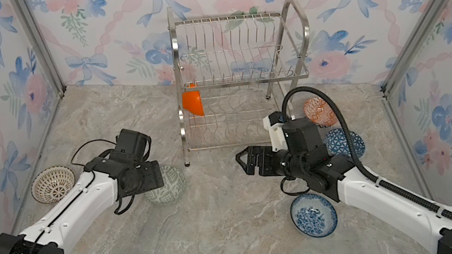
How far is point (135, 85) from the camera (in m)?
1.229
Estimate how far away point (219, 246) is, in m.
0.879
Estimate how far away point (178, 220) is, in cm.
92.0
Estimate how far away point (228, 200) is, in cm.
95.8
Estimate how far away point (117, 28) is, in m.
1.070
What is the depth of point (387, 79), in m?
1.222
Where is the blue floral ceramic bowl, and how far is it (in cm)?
(312, 215), 91.5 cm
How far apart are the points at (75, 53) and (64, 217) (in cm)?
78.0
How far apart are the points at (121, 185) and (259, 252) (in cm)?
43.7
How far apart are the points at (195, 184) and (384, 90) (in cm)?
78.2
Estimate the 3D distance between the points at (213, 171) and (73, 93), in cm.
59.1
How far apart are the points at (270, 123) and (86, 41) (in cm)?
67.7
